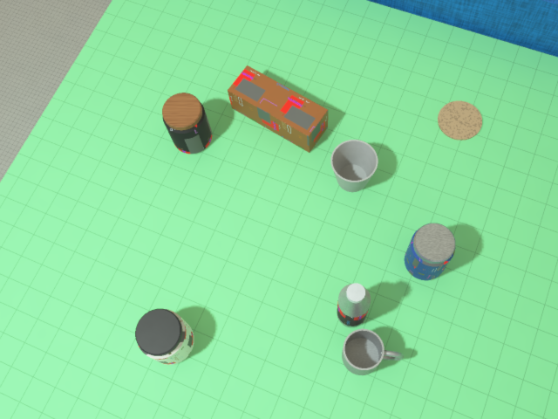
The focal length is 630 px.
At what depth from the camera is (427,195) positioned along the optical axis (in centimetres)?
124.0

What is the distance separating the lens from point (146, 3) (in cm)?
145.2

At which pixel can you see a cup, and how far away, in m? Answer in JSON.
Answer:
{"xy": [353, 164], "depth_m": 1.269}

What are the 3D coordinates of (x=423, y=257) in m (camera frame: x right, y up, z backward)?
(0.246, -0.082, -1.074)

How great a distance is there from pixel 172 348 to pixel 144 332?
0.057m

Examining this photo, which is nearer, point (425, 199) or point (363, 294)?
point (363, 294)

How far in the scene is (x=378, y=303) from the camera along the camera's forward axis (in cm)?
117.1

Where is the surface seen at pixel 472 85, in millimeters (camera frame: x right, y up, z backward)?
(404, 260, -1321)

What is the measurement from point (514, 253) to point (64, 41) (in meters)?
1.685

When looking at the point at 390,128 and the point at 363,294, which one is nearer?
the point at 363,294

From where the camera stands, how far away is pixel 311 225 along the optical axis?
1.233 metres

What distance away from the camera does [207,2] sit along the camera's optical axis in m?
1.441

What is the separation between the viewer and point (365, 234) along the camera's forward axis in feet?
4.002

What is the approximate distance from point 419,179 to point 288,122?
0.933 ft

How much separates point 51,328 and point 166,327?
0.271 m

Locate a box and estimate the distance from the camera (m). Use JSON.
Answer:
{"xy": [278, 108], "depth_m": 1.247}

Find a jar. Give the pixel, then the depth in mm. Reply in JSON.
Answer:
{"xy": [164, 336], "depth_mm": 1068}

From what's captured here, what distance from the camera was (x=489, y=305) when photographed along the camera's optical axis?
1.156 metres

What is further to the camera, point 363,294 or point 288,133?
point 288,133

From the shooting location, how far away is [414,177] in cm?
125.5

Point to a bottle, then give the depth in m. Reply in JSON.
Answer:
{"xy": [353, 305], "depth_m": 1.031}
